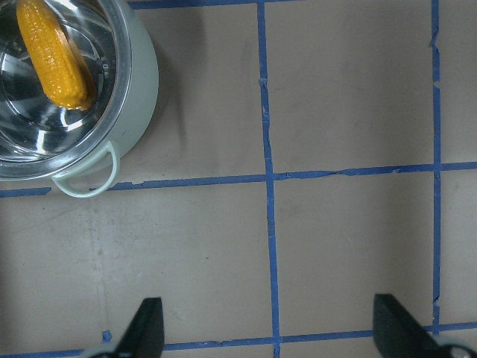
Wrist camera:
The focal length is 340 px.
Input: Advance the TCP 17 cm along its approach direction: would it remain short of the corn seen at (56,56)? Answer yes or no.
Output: yes
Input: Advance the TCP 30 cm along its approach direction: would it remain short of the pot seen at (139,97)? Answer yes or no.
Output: no
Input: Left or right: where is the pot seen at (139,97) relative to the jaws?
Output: left
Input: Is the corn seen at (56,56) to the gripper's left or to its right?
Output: left
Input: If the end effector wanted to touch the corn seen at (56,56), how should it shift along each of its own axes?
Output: left: 21.3 cm, up: 17.1 cm, forward: 23.1 cm
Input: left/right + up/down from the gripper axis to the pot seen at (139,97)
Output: left: 11.9 cm, up: 12.5 cm
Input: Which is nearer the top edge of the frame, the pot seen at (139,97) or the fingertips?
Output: the pot seen at (139,97)
